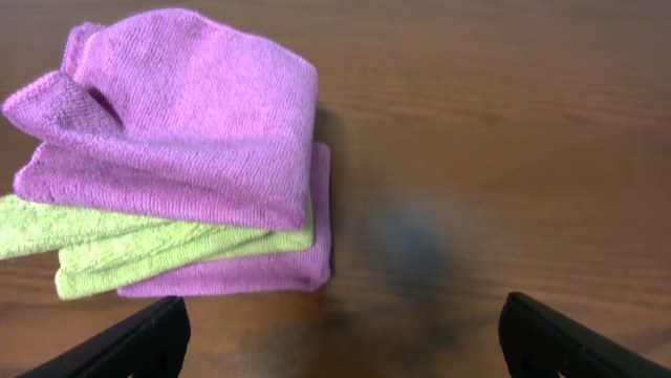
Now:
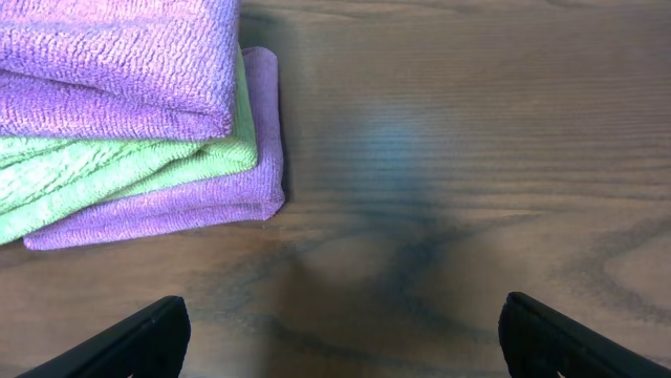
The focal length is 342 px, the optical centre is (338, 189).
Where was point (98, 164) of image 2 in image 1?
[193, 237]
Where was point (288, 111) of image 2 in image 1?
[336, 196]
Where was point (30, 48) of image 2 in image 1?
[180, 164]
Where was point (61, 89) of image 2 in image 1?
[186, 187]
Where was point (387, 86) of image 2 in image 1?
[420, 181]
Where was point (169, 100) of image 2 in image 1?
[264, 203]
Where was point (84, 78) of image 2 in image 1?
[209, 184]
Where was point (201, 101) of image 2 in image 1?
[287, 206]
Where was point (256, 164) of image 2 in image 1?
[311, 245]
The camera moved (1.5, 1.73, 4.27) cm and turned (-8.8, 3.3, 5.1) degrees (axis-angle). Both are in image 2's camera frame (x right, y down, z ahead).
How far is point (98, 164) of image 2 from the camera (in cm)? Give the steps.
In image 1: (193, 237)
Lens distortion: small
With the camera's turn undone = (193, 237) rotated by (8.8, -3.3, -5.1) degrees = (174, 198)
Parallax in x = 174 - 98 = 76 px
Pixels from centre = 174 - 338 = -164 px
Depth = (focal length * move right - pixels from centre * move ahead) / parallax = (342 * 1.5 - (-164) * 4.27) / 76 = (513 - (-700.28)) / 76 = 1213.28 / 76 = 16.0 cm
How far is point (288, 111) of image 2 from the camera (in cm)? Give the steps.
In image 1: (336, 196)
Lens distortion: small
With the camera's turn undone = (336, 196) rotated by (8.8, -3.3, -5.1) degrees = (314, 144)
Parallax in y = 144 - 111 = 33 px
Pixels from centre = 144 - 189 = -45 px
Depth = (focal length * move down - pixels from centre * move ahead) / parallax = (342 * 1.73 - (-45) * 4.27) / 33 = (591.66 - (-192.15)) / 33 = 783.81 / 33 = 23.8 cm
